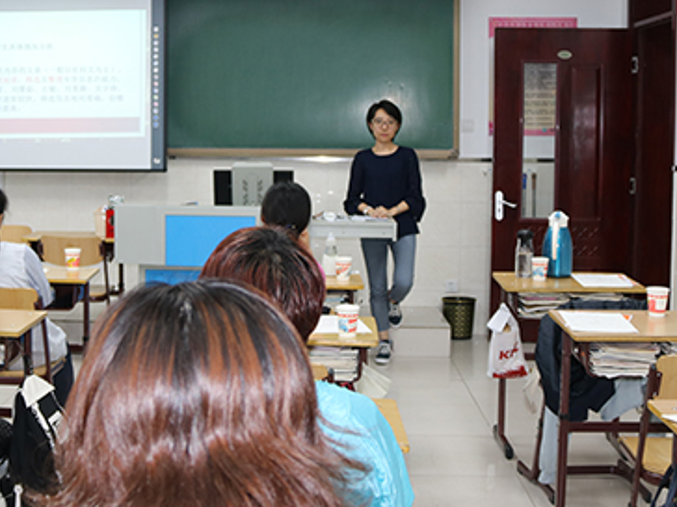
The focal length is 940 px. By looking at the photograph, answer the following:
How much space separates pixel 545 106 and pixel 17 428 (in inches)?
188

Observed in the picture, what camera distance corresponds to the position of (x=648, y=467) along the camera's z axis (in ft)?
10.1

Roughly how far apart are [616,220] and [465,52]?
159 centimetres

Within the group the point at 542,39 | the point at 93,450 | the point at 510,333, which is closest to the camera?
the point at 93,450

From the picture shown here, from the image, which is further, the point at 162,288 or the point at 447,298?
the point at 447,298

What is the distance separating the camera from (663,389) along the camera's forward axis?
2970 millimetres

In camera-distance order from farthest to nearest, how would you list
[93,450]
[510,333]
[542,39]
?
[542,39] > [510,333] > [93,450]

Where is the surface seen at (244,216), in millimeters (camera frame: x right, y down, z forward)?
(-440, -174, 4379)

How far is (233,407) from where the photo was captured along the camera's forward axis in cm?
77

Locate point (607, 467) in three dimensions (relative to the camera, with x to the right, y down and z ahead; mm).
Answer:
(1082, 865, 3896)

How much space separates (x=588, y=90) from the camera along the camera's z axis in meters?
6.67

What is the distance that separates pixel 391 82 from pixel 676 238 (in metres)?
2.18

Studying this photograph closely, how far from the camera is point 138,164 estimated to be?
22.3 feet

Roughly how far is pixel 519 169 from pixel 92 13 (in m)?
3.25

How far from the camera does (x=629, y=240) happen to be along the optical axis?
6.75 meters

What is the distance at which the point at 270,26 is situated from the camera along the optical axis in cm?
676

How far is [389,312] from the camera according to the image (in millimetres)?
6184

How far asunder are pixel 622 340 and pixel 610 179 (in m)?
3.66

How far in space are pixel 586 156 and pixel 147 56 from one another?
3179 millimetres

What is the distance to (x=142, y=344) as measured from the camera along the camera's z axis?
2.59 ft

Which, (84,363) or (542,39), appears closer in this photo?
(84,363)

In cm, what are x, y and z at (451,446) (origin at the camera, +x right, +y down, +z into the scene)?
(52, 90, 443)
